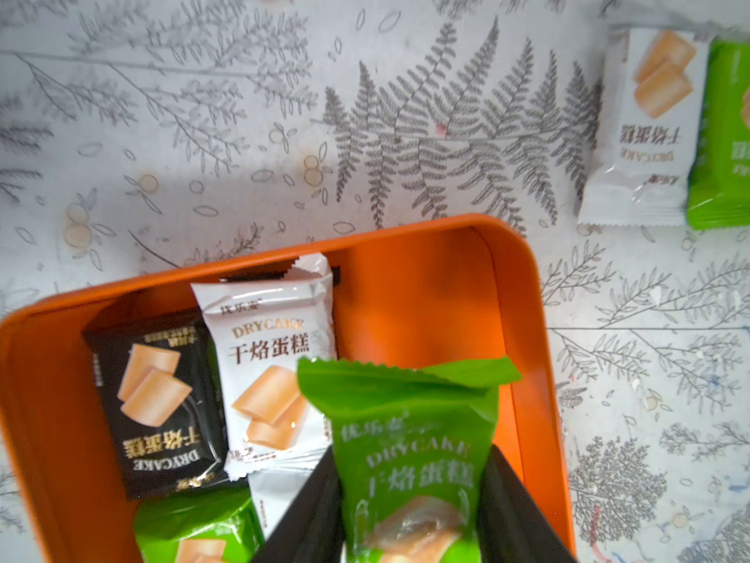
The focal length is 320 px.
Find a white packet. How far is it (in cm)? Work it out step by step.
Location: (268, 319)
Edges: (262, 281), (295, 466)
Size in the image = √((295 - 262)² + (466 - 281)²) = 188 px
Physical size ≈ 7.5 cm
Distance = focal length × physical size / size in the image = 320 × 7.5 / 188 = 12.8 cm
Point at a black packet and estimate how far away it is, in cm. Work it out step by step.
Location: (171, 456)
Edges: (143, 319), (172, 493)
Size in the image = √((172 - 143)² + (493 - 319)²) = 176 px
Physical size ≈ 6.9 cm
Distance = focal length × physical size / size in the image = 320 × 6.9 / 176 = 12.5 cm
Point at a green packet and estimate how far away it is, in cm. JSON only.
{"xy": [746, 172], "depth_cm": 14.6}
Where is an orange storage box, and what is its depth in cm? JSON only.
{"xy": [437, 292], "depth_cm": 16.0}
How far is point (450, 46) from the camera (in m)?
0.150
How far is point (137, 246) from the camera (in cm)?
15.4
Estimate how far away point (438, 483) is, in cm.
8.0
